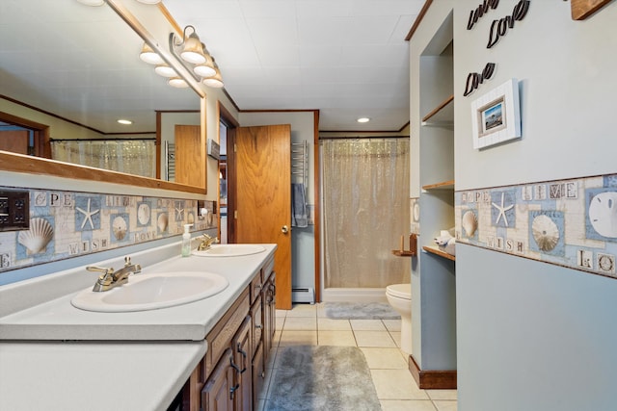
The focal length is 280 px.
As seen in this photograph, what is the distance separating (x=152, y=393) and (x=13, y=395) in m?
0.24

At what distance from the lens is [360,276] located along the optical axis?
3406 millimetres

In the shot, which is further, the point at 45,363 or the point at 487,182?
the point at 487,182

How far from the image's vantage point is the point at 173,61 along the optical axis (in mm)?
1644

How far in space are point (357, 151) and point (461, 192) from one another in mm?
2241

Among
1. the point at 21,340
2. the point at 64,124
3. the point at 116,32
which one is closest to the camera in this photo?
the point at 21,340

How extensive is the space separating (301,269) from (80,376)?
8.97 feet

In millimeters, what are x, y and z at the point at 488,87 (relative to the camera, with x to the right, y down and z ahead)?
(659, -435, 1025)

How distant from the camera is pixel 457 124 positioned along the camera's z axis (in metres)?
1.25

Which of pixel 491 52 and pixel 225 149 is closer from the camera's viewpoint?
pixel 491 52

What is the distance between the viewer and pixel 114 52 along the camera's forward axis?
1203 mm

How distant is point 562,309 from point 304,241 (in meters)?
2.58

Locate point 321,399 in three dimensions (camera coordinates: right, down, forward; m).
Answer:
(0.07, 1.11, 1.59)

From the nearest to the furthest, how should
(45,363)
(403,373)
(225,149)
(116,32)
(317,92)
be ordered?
(45,363), (116,32), (403,373), (317,92), (225,149)

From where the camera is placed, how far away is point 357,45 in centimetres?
189

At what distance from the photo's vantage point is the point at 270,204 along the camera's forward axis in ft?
9.78

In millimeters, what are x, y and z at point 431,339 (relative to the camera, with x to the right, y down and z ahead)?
(759, 828, 1728)

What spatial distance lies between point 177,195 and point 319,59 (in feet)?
4.55

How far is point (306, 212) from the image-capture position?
3102 millimetres

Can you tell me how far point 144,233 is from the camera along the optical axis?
1.37 metres

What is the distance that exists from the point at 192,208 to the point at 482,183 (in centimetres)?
169

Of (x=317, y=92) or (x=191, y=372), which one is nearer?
(x=191, y=372)

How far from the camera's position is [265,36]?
5.82 ft
